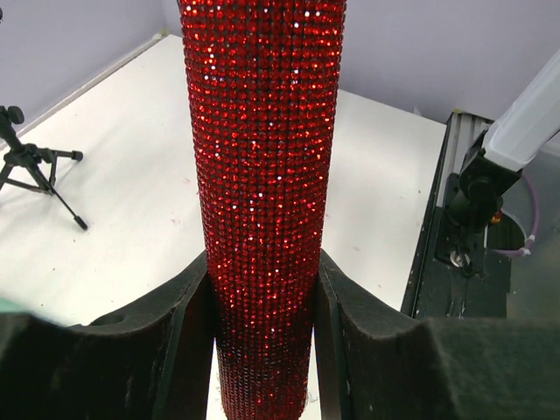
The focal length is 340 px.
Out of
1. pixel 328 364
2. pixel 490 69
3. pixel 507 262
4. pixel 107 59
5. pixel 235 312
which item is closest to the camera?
pixel 328 364

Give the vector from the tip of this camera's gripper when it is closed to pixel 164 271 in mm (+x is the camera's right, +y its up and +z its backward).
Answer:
(-158, -62, -330)

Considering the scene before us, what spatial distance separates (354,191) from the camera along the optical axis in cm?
59.9

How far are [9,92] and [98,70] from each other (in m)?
0.200

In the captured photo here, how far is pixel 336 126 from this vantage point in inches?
27.57

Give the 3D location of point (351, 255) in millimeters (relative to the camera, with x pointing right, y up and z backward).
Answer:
(105, -62, -521)

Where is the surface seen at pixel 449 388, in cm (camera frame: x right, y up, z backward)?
(1.5, -1.6, -3.1)

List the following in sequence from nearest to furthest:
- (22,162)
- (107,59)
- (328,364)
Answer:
1. (328,364)
2. (22,162)
3. (107,59)

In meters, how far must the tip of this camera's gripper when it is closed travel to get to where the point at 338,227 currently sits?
0.411

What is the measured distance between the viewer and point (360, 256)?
521 millimetres

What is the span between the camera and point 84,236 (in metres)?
0.500

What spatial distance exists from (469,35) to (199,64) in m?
0.744

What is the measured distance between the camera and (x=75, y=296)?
0.446 meters

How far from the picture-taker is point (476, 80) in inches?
27.38

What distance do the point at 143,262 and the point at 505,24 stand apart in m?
0.735

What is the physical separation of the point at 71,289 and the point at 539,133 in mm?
622

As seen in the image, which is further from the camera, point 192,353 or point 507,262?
point 507,262

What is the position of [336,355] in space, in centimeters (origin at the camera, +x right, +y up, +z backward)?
(1.1, -3.0, -7.2)

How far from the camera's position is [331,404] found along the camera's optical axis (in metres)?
0.081

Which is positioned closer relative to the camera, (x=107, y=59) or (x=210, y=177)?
(x=210, y=177)

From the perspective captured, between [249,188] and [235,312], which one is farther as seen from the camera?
[235,312]

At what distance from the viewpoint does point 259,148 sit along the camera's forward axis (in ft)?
0.268

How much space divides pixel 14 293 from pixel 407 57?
79.9 cm

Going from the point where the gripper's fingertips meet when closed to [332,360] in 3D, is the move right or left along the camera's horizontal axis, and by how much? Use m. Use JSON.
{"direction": "right", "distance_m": 0.018}

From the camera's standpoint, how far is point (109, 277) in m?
0.466

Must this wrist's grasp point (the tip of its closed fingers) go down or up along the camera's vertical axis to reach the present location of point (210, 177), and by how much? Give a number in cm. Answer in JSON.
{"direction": "up", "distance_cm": 2.8}

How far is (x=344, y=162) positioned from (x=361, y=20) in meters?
0.312
